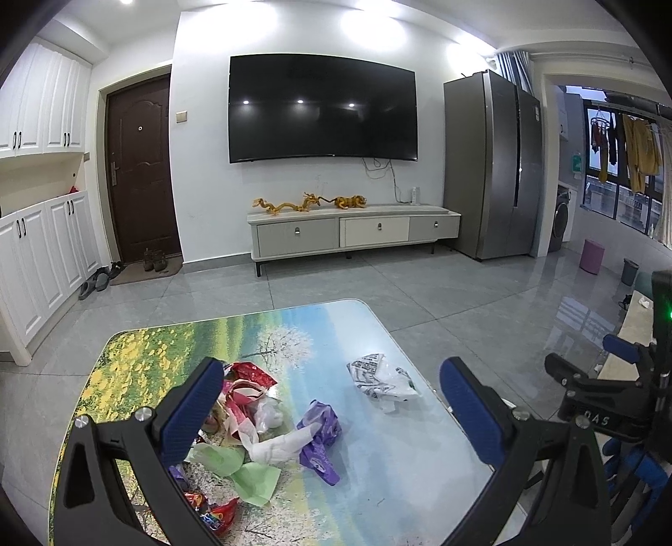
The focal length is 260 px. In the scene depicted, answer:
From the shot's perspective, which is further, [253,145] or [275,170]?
[275,170]

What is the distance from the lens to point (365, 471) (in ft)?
0.739

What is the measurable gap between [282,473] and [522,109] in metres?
2.869

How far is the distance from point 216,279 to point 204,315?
0.504 metres

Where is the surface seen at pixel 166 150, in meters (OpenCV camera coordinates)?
(-1.628, -1.295, 1.898)

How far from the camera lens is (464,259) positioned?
212.6 cm

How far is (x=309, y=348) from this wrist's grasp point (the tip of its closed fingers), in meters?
0.302

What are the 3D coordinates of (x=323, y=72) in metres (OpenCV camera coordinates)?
(-0.069, -1.634, 1.504)

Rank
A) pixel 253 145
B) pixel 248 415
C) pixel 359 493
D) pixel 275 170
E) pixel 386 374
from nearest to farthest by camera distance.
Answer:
pixel 359 493 < pixel 248 415 < pixel 386 374 < pixel 253 145 < pixel 275 170

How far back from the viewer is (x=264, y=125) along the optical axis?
1577 mm

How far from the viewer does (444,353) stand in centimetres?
104.8

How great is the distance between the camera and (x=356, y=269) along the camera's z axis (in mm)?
1909

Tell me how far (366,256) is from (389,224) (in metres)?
0.341

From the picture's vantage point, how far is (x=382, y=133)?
1.855 metres

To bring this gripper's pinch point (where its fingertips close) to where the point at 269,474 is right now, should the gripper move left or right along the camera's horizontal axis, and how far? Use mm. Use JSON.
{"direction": "left", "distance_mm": 65}

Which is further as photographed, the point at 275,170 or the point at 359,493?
the point at 275,170

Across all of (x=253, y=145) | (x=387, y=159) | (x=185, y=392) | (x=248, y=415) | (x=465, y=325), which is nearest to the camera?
(x=185, y=392)

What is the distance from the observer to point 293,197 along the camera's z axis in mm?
1925

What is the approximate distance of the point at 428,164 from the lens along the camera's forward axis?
215.6 centimetres

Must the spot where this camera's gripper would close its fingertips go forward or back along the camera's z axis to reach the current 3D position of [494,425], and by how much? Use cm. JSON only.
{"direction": "back", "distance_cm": 7.1}

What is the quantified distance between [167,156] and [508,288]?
10.583 feet

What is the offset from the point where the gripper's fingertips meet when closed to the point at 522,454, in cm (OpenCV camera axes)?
(5.2, 1.2, -8.7)

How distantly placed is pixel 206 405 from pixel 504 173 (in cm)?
245.5

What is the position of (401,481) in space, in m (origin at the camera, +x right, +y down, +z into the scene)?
(0.074, 0.213, 0.210)

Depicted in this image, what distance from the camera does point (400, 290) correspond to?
1.612 m

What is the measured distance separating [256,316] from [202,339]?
123mm

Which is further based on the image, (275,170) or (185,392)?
(275,170)
